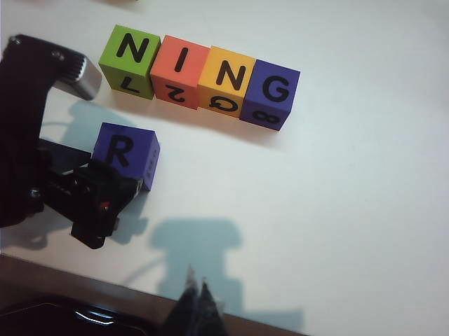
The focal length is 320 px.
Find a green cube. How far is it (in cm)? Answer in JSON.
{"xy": [130, 52], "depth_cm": 33.7}
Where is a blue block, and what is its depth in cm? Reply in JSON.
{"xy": [273, 83], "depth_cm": 34.3}
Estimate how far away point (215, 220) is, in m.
0.346
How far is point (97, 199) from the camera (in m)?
0.212
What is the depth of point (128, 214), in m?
0.339
